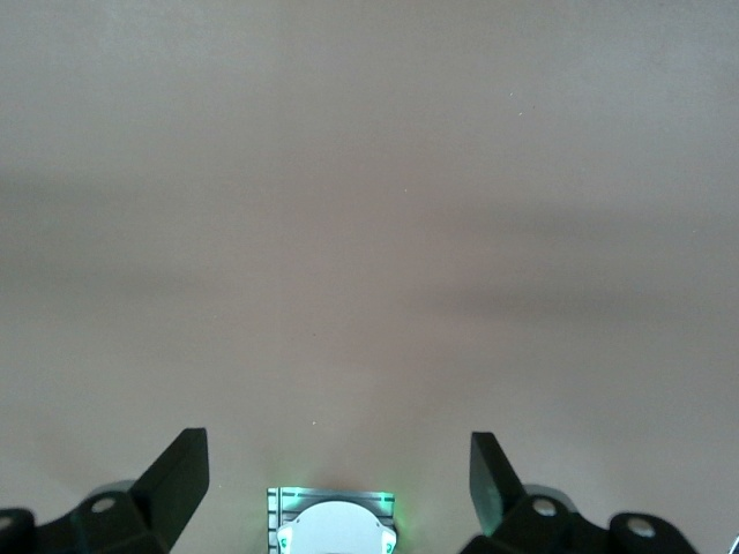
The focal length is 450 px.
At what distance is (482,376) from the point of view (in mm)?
604

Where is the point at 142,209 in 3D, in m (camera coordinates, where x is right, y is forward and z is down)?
(-0.268, 0.518, -0.081)

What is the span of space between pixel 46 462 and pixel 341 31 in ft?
2.368

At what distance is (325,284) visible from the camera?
55.4cm

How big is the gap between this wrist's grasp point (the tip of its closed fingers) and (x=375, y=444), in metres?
0.517

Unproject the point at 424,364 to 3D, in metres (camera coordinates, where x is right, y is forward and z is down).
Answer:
(0.069, 0.597, 0.114)

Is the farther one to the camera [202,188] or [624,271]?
[624,271]

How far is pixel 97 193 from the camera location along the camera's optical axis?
510 millimetres

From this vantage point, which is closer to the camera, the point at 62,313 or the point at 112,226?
the point at 112,226

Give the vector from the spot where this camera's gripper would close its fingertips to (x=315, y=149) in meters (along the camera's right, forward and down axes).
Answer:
(-0.052, 0.330, -0.203)

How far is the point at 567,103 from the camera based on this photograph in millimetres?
477

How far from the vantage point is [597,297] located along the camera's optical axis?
561 mm

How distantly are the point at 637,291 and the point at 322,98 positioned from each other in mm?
447

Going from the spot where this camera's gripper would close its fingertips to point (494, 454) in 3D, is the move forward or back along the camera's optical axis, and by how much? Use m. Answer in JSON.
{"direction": "back", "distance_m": 0.035}

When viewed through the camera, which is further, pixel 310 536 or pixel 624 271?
pixel 310 536

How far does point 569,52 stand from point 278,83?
0.305 meters

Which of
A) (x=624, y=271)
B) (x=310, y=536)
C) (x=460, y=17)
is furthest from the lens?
(x=310, y=536)

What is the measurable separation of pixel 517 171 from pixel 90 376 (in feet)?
2.007

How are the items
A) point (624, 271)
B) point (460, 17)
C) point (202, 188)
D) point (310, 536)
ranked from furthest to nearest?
1. point (310, 536)
2. point (624, 271)
3. point (202, 188)
4. point (460, 17)

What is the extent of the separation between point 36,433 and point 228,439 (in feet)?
0.902

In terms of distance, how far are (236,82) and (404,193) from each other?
21.6cm

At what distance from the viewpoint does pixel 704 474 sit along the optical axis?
2.194ft

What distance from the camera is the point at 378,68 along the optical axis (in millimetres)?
464

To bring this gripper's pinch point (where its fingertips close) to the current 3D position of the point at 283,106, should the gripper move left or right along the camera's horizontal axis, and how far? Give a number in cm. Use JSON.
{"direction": "left", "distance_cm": 8.5}

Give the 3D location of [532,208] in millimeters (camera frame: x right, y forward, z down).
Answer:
(187, 519, -82)

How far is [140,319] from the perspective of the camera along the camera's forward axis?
0.571 metres

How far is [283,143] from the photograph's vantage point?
1.614 ft
